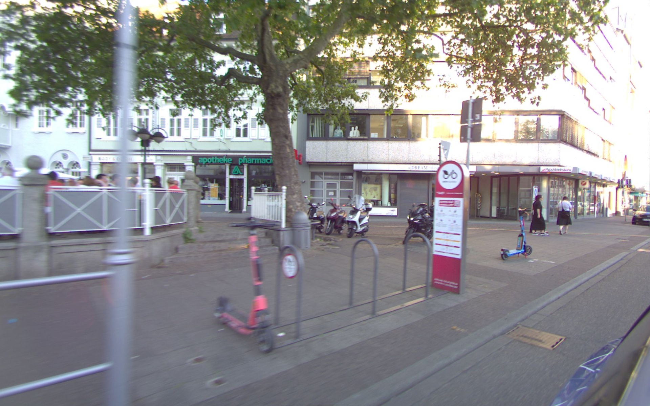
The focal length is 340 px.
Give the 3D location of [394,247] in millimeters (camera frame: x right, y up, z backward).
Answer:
(2033, -1274, -9292)

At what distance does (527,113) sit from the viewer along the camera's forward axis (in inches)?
871

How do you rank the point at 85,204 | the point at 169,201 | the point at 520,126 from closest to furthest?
the point at 85,204, the point at 169,201, the point at 520,126

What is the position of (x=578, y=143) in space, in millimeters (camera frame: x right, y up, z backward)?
(17686, 3659, -23082)

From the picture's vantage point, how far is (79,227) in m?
5.51

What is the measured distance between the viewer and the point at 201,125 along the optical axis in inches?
915

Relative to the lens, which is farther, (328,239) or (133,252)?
(328,239)

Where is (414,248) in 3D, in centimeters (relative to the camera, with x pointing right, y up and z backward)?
(257, -130, -919)

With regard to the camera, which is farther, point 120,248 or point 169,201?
point 169,201

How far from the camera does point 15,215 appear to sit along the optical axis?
198 inches

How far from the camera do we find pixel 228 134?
23000 mm

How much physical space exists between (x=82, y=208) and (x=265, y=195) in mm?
5871

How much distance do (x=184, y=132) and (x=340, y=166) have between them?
11030 mm

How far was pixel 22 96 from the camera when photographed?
25.8ft

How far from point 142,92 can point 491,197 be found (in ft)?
86.3

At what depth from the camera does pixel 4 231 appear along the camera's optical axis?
4.92 metres

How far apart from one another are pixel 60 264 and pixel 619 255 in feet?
42.2

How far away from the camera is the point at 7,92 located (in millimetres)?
7571

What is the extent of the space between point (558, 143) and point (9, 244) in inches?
996

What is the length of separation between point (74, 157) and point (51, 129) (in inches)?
99.9

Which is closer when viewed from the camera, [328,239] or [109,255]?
[109,255]

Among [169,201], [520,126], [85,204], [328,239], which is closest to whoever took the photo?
[85,204]

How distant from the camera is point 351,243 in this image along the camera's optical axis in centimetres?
925
